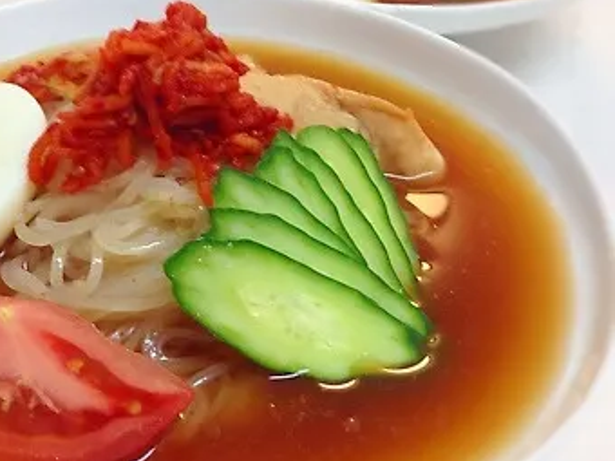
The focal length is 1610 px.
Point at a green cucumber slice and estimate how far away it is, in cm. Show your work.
Pixel: (286, 313)
Opposite edges: (165, 264), (415, 362)
Span in the image = √((415 - 165)² + (362 - 264)²) = 269 px
Real span ≈ 5.6 cm
Depth = focal length · real span / span in the image = 1610 · 5.6 / 269 = 33.5 cm
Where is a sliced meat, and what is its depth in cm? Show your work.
Pixel: (353, 116)
Opposite edges: (246, 73), (444, 161)
Span in the image = √((444 - 246)² + (161 - 73)²) = 217 px
Real span ≈ 5.3 cm
Depth = focal length · real span / span in the image = 1610 · 5.3 / 217 = 39.3 cm
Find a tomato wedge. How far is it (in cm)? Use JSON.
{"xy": [31, 384], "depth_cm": 32.4}
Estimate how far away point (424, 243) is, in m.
0.38
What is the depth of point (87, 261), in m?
0.37
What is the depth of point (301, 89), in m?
0.39
